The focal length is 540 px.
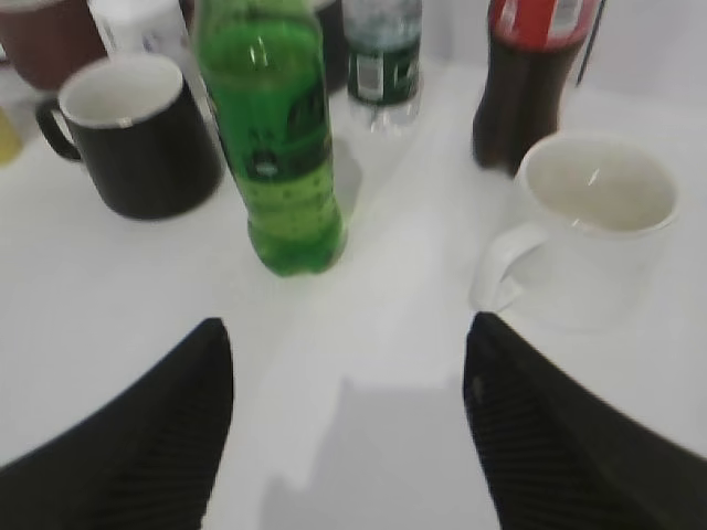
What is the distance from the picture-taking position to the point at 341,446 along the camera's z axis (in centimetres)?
26.3

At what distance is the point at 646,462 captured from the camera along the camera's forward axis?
2.67 inches

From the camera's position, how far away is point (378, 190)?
1.225ft

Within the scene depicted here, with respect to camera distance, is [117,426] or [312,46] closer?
[117,426]

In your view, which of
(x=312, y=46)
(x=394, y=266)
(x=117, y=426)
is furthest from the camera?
(x=394, y=266)

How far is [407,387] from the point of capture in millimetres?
280

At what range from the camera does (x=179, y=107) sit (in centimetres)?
34.4

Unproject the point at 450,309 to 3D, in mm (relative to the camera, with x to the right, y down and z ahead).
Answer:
(53, 37, 308)

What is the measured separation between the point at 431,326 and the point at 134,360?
16.6cm

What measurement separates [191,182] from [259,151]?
0.13 meters

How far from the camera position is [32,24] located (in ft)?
1.44

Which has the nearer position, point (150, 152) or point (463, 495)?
point (463, 495)

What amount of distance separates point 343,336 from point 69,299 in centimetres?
17.1

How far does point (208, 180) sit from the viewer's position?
0.38 meters

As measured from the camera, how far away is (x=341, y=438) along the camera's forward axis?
10.47 inches

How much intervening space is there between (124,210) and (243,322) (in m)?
0.13

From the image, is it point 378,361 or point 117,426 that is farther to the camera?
point 378,361

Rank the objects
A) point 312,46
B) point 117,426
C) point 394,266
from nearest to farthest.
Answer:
point 117,426 → point 312,46 → point 394,266

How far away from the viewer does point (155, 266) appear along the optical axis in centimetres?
34.5

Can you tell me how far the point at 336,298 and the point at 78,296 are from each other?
15.9cm

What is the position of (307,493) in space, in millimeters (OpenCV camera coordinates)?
(-22, 114, 251)

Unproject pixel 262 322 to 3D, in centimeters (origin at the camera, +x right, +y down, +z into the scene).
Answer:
(-5.4, 4.5, 31.1)

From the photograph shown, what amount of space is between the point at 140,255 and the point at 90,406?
101 mm
